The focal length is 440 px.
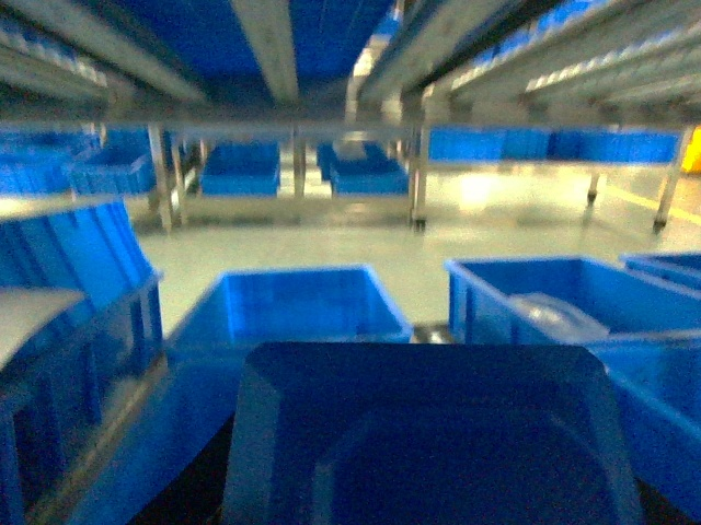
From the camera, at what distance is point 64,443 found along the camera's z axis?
1.754ft

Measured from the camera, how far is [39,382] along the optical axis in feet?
1.602

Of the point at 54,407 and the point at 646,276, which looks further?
the point at 646,276

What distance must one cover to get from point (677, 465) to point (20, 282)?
71.4cm

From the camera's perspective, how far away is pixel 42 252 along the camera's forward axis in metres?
0.573

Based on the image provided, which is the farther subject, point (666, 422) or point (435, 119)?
point (435, 119)

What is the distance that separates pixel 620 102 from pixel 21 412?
1008 millimetres

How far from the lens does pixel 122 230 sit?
2.642 ft

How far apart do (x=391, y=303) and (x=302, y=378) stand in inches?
24.67

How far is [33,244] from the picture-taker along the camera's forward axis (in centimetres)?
56.2

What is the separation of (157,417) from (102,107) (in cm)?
47.0

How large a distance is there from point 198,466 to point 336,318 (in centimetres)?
89.4

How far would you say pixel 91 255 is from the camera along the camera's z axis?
2.248 feet

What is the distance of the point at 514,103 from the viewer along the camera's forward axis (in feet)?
2.529

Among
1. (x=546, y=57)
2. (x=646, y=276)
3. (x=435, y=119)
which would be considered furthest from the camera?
(x=646, y=276)

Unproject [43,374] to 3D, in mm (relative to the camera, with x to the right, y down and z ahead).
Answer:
(-350, 112, 486)

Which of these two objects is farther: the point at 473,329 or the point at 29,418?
the point at 473,329

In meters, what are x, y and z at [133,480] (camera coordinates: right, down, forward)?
(-0.178, 0.163, 0.344)

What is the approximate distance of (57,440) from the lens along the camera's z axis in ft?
1.689

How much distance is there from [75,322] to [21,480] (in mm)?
199

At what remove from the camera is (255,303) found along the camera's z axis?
947 mm

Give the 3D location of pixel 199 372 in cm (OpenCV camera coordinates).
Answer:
(-18.3, 11.3, 50.4)

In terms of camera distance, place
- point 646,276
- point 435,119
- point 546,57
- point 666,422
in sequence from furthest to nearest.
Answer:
1. point 646,276
2. point 435,119
3. point 546,57
4. point 666,422
